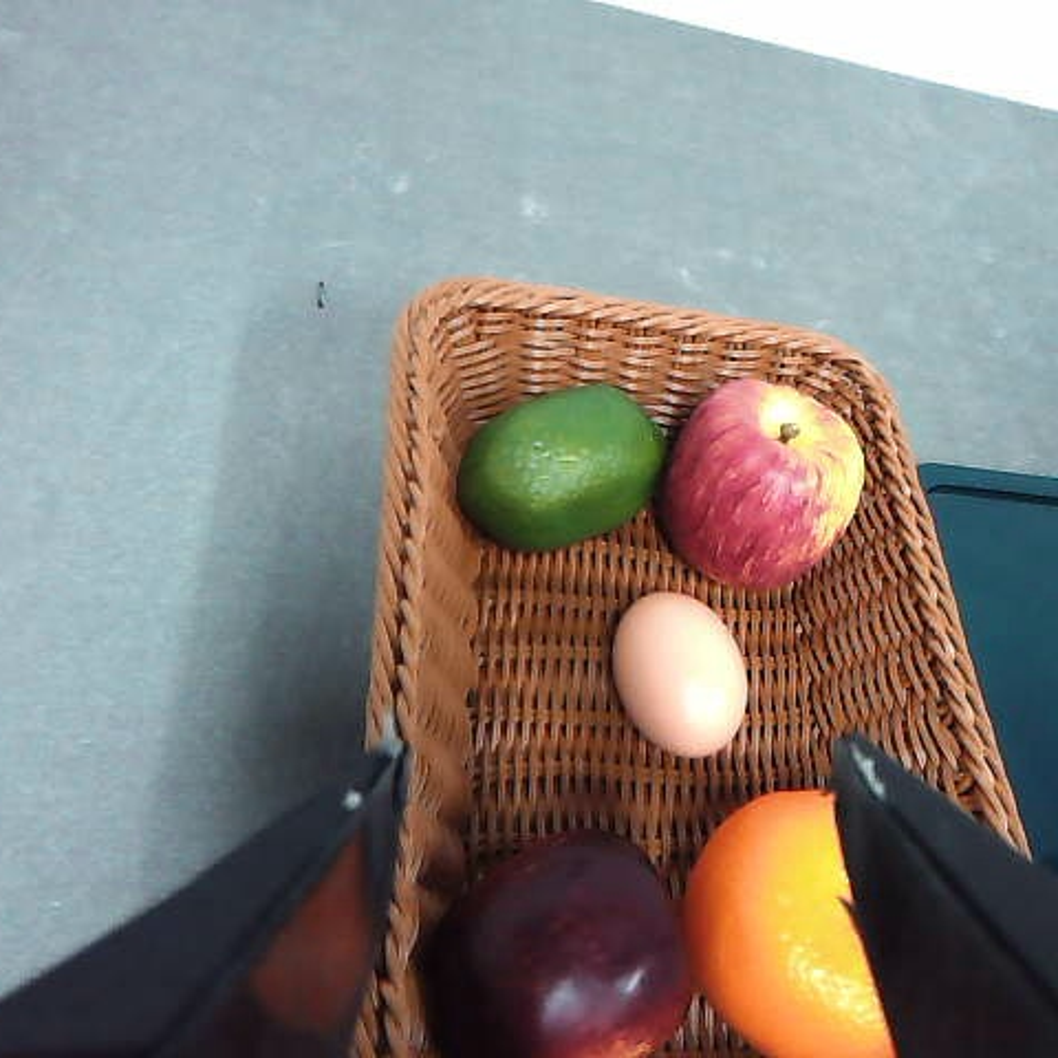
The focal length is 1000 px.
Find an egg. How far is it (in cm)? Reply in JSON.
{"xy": [677, 662], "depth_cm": 32.8}
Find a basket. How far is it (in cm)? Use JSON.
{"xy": [492, 666], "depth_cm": 34.8}
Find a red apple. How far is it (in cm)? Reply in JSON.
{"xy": [765, 474], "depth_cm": 34.2}
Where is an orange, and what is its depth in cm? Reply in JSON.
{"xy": [781, 968], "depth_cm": 26.6}
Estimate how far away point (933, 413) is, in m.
0.504
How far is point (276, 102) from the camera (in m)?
0.499
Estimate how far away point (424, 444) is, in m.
0.327
